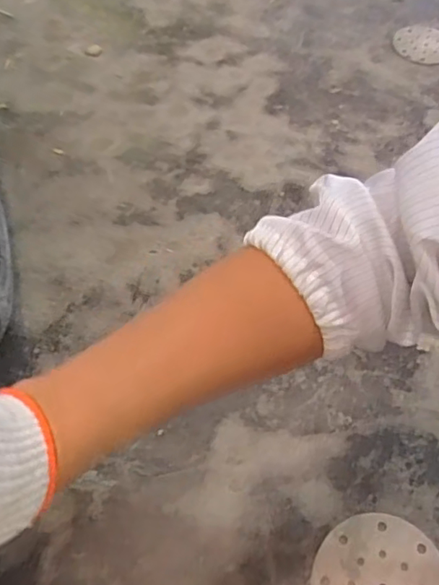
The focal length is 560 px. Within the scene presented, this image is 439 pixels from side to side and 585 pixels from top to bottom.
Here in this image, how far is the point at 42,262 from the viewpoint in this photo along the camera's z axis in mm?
887

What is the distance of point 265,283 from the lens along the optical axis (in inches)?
12.72

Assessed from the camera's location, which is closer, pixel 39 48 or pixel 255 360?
pixel 255 360

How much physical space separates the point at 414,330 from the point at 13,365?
1.955 ft

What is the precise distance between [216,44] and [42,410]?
110.8cm

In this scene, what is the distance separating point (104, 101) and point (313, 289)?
0.926m

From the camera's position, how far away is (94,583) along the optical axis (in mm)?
621

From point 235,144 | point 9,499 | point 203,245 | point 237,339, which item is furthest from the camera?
point 235,144

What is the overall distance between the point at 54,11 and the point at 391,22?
801mm

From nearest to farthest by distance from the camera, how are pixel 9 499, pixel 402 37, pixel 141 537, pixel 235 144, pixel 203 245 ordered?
1. pixel 9 499
2. pixel 141 537
3. pixel 203 245
4. pixel 235 144
5. pixel 402 37

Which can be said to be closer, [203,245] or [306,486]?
[306,486]

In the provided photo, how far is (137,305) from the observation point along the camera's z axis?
2.719 feet

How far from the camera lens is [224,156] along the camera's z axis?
3.304ft

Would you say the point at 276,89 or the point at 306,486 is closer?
the point at 306,486

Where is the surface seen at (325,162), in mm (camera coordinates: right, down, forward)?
(193, -237, 978)

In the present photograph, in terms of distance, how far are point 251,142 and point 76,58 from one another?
47.1 cm

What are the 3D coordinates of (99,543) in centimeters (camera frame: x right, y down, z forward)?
(-12.7, 27.0, 64.0)

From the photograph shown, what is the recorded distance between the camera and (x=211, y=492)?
0.670 m

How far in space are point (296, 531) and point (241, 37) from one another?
1.042m

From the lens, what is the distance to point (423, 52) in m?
1.149

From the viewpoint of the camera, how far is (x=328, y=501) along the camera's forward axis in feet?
2.125

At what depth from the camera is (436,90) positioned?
109.8cm

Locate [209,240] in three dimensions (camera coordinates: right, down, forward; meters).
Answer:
(-0.013, -0.086, 0.892)
